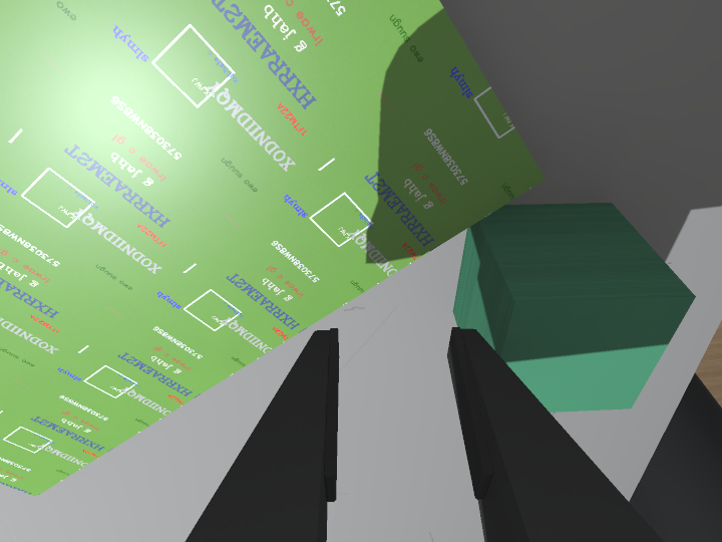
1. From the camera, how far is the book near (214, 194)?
0.12 m.
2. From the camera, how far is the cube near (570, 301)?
0.11 m.
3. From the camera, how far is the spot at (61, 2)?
0.10 m.
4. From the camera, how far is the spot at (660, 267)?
0.12 m.
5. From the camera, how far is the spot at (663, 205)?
0.15 m.
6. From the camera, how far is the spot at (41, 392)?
0.17 m.
